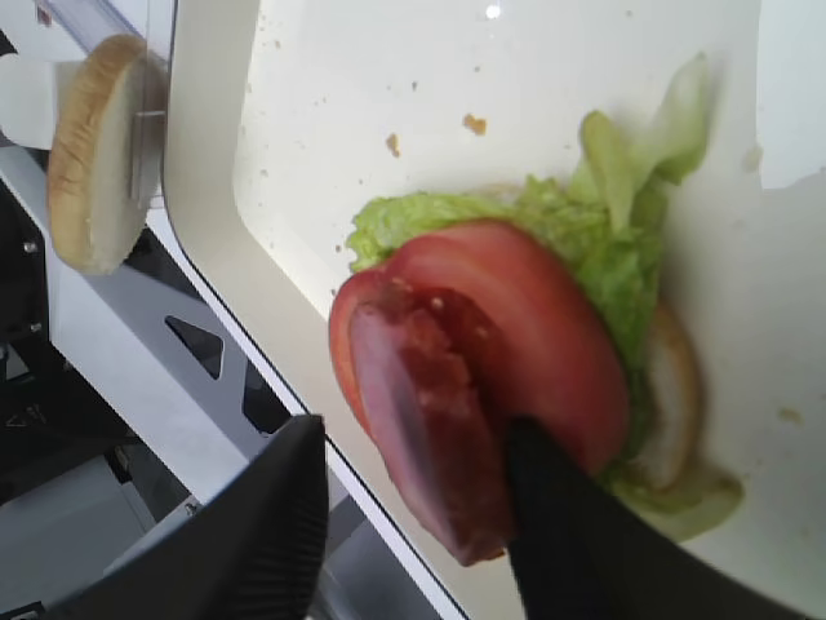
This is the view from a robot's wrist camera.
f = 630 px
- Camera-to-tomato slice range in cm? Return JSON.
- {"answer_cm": 12}
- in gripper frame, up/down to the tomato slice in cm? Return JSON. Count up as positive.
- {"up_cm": 3}
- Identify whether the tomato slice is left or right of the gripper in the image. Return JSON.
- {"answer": "right"}
